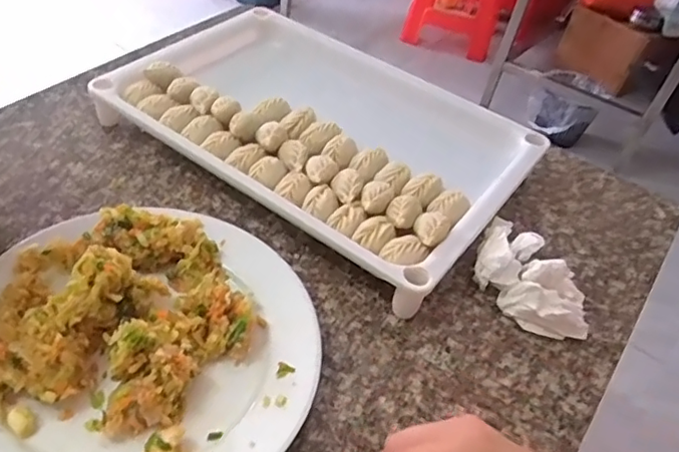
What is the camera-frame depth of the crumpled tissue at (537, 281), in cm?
47.4
